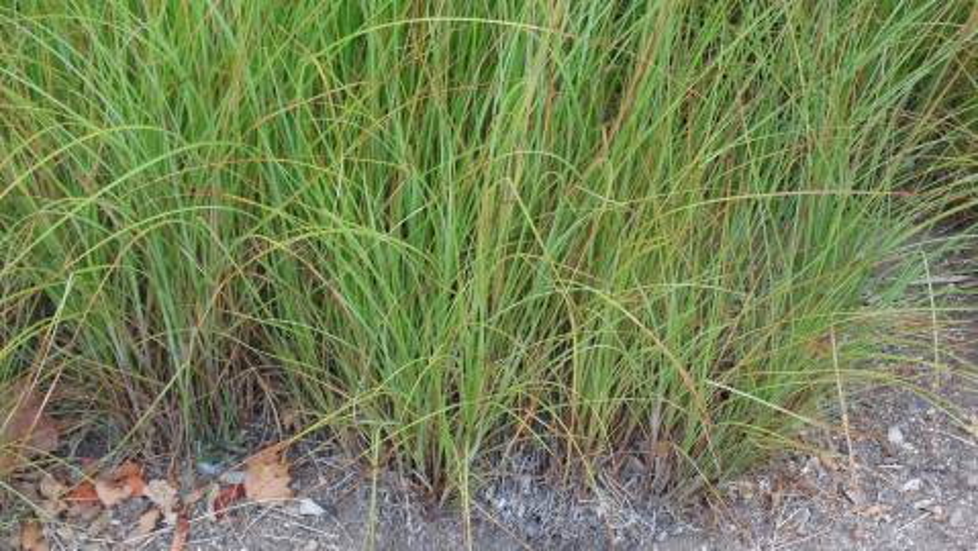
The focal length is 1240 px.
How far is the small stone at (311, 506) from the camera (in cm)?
206.1
